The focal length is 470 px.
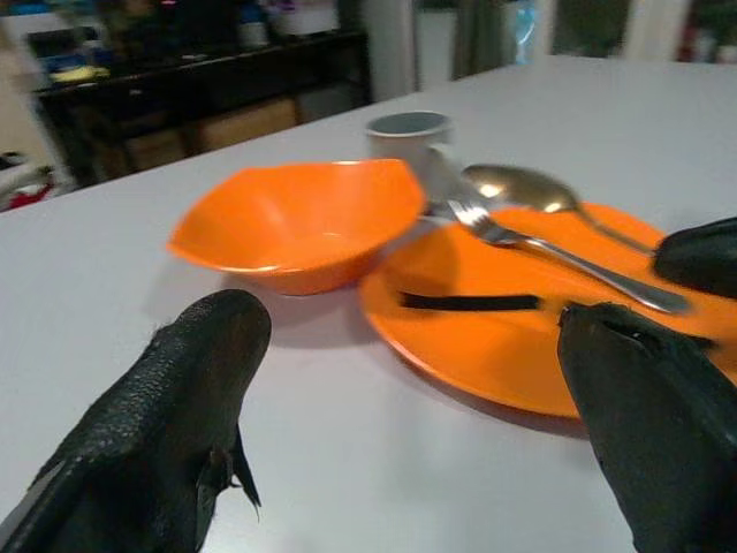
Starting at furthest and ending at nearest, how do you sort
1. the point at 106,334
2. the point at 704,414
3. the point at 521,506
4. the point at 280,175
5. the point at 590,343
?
1. the point at 280,175
2. the point at 106,334
3. the point at 521,506
4. the point at 590,343
5. the point at 704,414

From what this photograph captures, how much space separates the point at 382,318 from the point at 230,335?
7.79 inches

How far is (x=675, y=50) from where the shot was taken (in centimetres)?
112.7

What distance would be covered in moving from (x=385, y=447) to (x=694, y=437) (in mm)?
171

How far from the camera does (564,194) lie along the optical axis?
367mm

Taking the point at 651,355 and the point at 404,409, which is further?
the point at 404,409

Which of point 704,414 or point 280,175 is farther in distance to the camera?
point 280,175

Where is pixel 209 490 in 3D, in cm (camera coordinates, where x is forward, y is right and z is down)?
(7.1, -2.5, 3.2)

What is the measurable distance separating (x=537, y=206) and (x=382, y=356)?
19.2 cm

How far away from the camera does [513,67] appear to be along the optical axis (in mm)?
887

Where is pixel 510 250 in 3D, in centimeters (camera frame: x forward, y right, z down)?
(34.0, 10.1, -1.9)

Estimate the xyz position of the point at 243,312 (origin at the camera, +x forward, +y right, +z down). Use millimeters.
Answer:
(90, -24, 7)

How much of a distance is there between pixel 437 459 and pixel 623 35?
1366mm

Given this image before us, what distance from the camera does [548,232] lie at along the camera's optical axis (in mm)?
347

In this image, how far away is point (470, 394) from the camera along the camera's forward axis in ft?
0.78

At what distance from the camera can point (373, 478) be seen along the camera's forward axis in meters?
0.21

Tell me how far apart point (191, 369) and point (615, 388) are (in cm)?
7.0

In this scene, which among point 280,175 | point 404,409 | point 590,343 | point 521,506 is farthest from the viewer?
point 280,175

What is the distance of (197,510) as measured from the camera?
0.07 meters

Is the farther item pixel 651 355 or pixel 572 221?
pixel 572 221

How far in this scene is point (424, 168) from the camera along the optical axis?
38.5 centimetres

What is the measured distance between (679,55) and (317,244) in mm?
1201

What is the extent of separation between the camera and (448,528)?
18.4 centimetres
